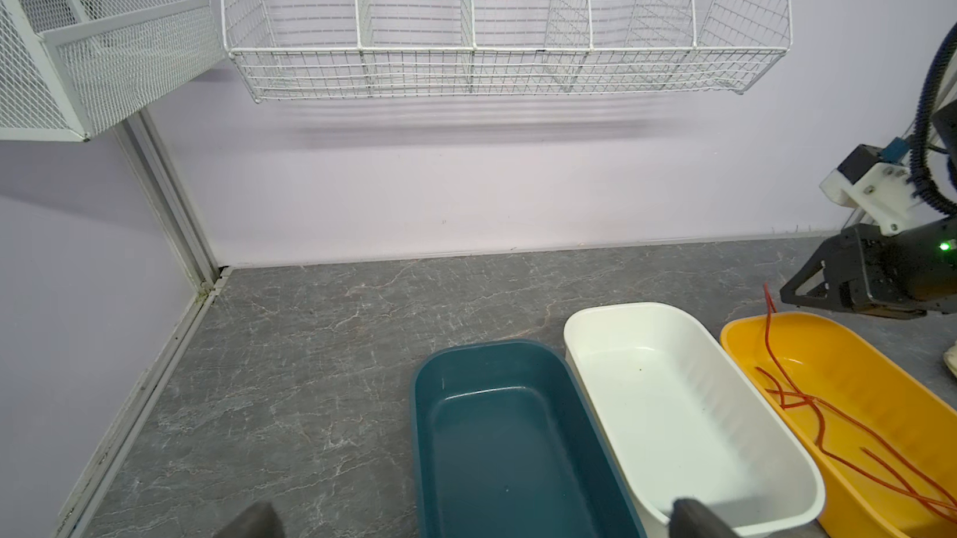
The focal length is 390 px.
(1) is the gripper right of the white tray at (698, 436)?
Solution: No.
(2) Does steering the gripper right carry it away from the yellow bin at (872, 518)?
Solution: No.
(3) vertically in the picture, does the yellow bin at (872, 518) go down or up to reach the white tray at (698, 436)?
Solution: Up.
